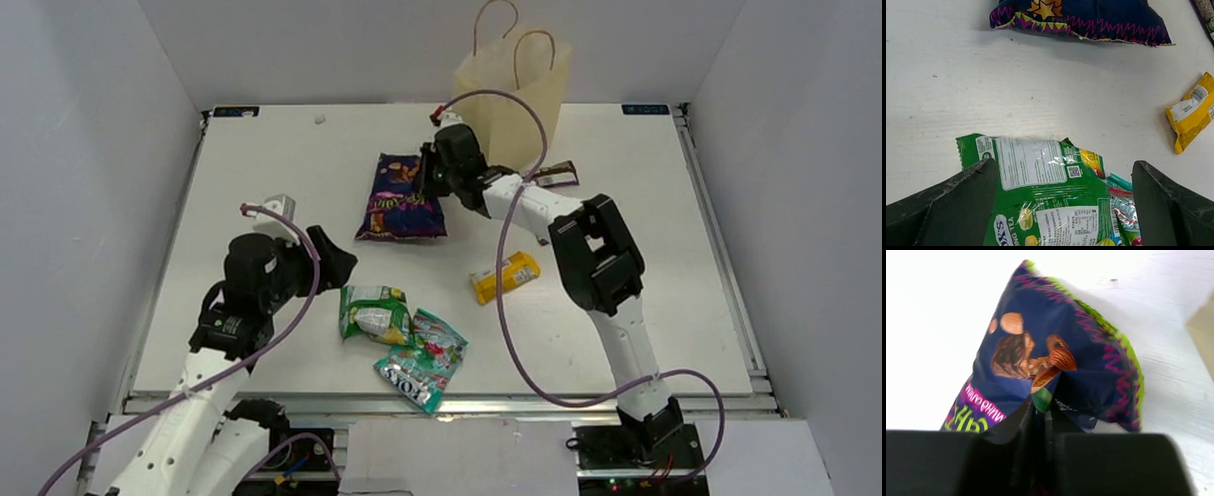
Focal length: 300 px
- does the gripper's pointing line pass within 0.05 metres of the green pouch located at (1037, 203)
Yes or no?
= no
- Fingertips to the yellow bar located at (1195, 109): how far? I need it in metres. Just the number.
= 0.308
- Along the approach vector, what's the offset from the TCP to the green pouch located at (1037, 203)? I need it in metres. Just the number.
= 0.032
